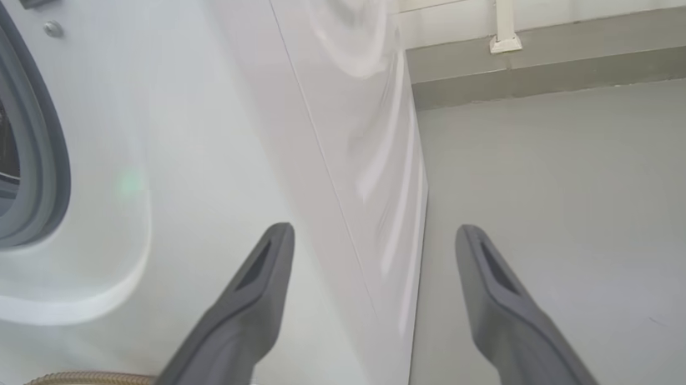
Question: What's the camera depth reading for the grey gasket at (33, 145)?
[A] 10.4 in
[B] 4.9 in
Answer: [A]

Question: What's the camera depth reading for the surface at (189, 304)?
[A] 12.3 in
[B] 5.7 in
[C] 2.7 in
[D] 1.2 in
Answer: [A]

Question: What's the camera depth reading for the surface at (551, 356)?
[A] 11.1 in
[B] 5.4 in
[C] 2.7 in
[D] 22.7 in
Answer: [C]

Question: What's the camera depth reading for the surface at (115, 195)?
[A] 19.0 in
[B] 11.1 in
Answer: [B]

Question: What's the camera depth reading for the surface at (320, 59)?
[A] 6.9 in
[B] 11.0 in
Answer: [B]

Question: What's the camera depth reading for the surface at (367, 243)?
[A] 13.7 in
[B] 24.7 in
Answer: [A]

